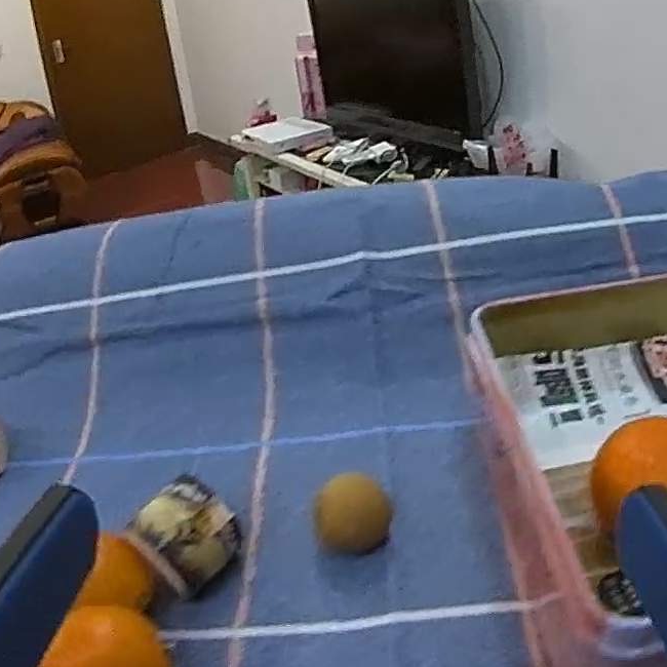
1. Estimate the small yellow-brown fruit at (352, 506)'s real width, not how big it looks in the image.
2.6cm
